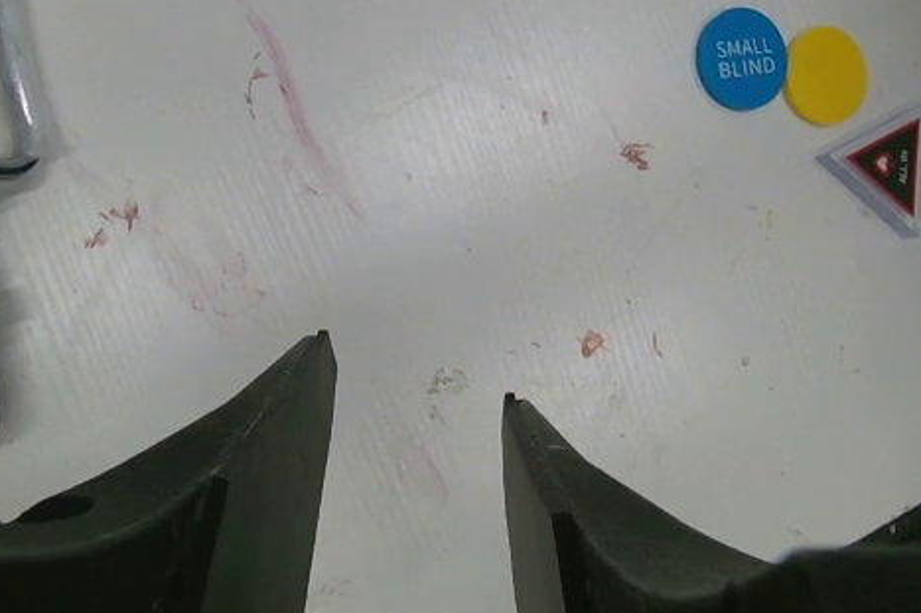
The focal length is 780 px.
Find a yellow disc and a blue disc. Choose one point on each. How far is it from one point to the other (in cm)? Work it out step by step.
Yellow disc: at (827, 73), depth ≈ 39.2 cm
Blue disc: at (740, 58), depth ≈ 37.7 cm
Gap in the image plane ≈ 5.1 cm
Depth gap = 39.2 - 37.7 = 1.5 cm
Total distance = √(gap in the image plane² + depth gap²) = √(5.1² + 1.5²) = 5.3 cm
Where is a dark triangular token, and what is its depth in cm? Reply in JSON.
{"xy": [886, 164], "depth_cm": 39.7}
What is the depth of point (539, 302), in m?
0.355
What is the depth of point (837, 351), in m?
0.402
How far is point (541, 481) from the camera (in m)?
0.099
